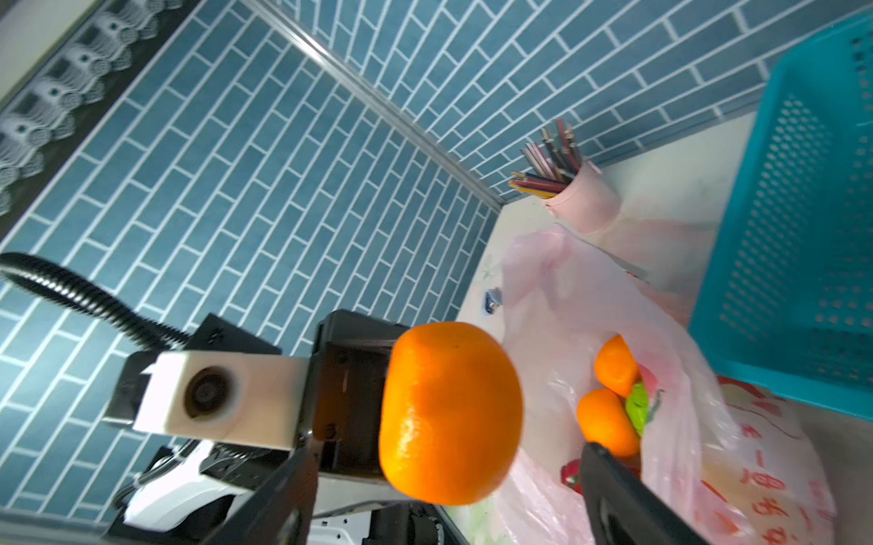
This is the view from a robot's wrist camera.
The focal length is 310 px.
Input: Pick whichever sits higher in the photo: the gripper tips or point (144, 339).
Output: point (144, 339)
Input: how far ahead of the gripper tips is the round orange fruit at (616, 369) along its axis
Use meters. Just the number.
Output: 0.222
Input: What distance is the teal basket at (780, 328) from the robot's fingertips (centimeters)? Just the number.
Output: 39.0
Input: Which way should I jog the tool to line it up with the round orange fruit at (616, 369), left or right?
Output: right
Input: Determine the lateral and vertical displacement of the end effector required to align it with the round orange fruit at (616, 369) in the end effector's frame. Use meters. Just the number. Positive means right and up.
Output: 0.210, -0.162
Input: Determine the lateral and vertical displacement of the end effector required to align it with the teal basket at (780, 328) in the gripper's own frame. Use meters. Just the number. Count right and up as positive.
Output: 0.333, -0.081
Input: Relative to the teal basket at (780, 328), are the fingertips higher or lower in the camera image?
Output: lower
